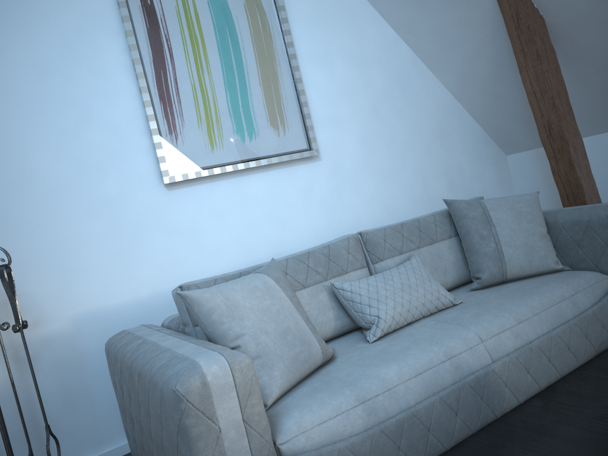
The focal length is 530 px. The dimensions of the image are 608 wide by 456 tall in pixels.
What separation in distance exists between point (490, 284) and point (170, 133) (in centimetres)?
179

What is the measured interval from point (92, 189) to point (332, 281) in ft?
4.05

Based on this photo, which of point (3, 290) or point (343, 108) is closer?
point (3, 290)

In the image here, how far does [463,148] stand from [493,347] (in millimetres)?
2122

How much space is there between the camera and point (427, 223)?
9.13 ft

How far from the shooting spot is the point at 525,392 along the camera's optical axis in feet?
6.81

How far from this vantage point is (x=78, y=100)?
2.54 meters

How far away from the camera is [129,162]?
2.63 metres

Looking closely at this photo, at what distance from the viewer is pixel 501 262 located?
2.59m

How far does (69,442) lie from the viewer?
2.41 meters

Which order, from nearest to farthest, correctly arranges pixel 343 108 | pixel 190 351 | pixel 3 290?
1. pixel 190 351
2. pixel 3 290
3. pixel 343 108

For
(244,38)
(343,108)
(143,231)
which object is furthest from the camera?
(343,108)

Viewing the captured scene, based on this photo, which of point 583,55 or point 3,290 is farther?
point 583,55

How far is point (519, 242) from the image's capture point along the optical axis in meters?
2.62

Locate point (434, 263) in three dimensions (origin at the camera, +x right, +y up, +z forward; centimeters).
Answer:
(67, -18, 269)

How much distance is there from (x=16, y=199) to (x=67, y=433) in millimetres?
1088

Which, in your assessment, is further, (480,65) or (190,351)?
(480,65)

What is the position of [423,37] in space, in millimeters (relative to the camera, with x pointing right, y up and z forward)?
(801, 1274, 3524)

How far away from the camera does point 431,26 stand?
11.2 ft

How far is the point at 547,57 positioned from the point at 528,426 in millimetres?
2054

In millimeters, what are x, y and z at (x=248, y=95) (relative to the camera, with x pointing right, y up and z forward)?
(-312, 743, 2962)

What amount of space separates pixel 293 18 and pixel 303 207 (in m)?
1.15

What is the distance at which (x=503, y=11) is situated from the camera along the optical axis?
9.84ft
